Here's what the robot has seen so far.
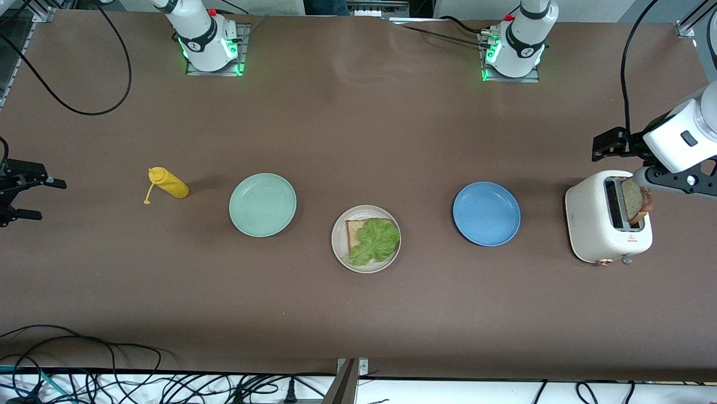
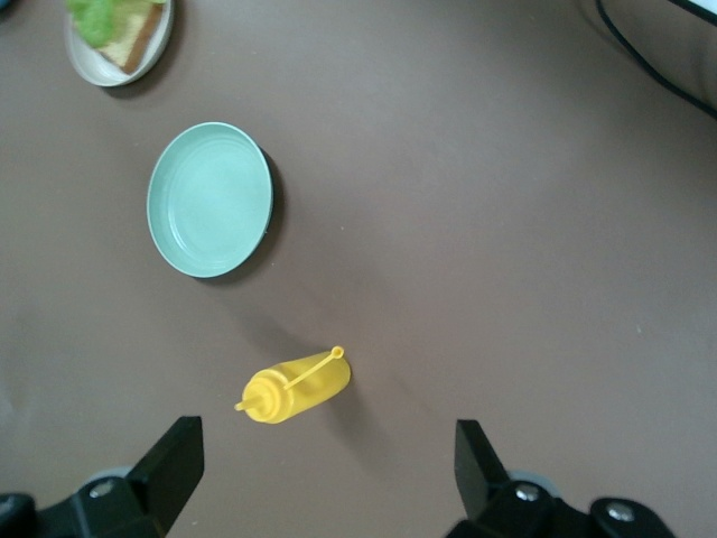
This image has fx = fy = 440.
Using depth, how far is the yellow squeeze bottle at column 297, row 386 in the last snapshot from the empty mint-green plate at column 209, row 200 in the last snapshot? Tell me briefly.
Looks like 31.4 centimeters.
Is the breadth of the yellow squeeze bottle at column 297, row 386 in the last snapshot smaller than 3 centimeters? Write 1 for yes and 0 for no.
0
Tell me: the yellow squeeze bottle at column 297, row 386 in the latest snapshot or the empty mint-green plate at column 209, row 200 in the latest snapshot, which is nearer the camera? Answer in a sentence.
It's the yellow squeeze bottle.
